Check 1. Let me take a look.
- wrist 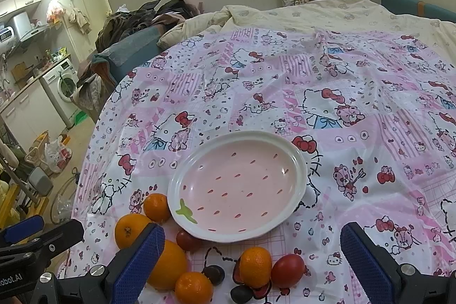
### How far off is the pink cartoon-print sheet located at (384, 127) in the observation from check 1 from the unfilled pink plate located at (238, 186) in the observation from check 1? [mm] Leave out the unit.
264

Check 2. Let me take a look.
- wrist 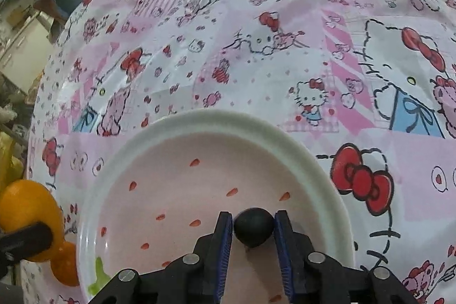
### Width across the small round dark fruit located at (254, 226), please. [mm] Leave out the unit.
23

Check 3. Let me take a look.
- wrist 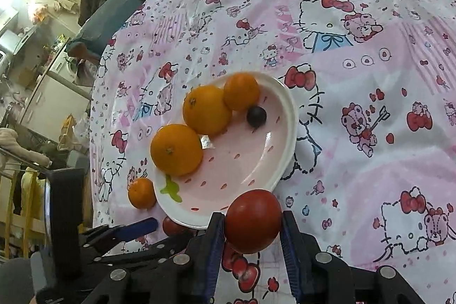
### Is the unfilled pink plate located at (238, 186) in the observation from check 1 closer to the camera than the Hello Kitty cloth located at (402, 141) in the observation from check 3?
No.

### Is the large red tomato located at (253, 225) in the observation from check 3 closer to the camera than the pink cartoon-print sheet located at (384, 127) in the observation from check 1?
Yes.

